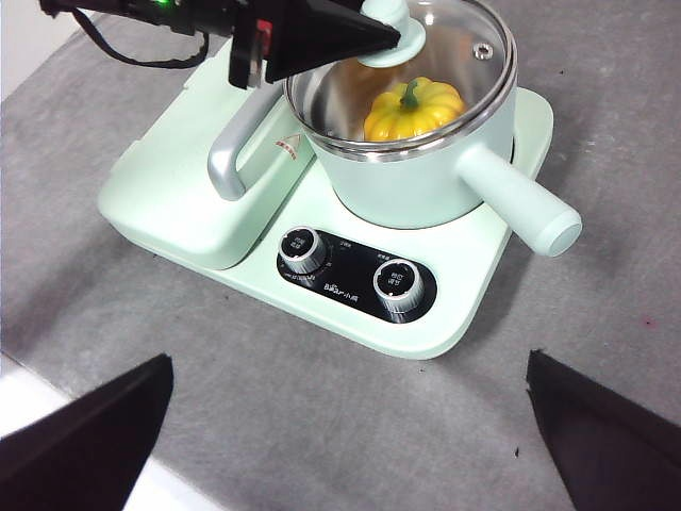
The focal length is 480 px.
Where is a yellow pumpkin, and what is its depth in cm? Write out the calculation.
Pixel: (421, 105)
Edge pixels: (364, 124), (458, 92)
Span in the image = sqrt((458 - 364)**2 + (124 - 92)**2) = 99 px
True span ~ 7.4 cm
Depth = focal length * true span / span in the image = 480 * 7.4 / 99 = 35.9 cm
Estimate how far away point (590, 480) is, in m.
0.096
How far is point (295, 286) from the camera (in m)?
0.370
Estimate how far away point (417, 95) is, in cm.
36.3
